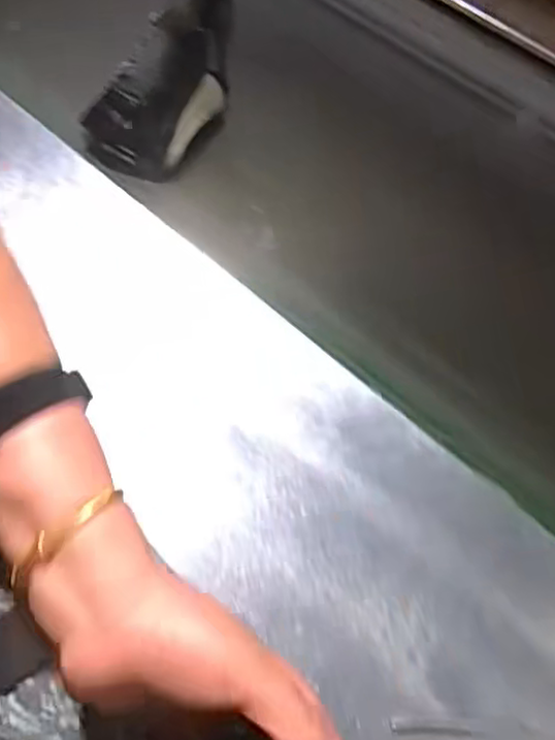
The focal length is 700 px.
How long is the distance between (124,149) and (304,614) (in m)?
0.404

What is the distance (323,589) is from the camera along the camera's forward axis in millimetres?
515

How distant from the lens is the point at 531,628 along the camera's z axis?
534 millimetres

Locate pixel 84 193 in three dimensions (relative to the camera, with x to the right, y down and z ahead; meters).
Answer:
(-0.167, -0.151, 0.566)

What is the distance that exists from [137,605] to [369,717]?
0.226 metres

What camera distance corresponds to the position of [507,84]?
80.4 centimetres

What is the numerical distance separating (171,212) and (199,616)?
39.3 cm

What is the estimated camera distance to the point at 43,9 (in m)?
1.010

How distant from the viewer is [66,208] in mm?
568

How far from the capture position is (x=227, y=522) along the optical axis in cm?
53.6

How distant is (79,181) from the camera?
568 millimetres

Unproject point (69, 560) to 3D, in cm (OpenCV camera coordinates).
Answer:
(-9.5, 8.2, 32.2)

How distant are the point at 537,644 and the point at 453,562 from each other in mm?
67

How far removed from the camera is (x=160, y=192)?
63.3 centimetres

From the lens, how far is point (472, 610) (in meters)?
0.531

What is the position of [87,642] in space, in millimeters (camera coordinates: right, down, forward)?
(-87, 115, 324)

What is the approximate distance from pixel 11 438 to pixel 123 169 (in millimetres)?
375
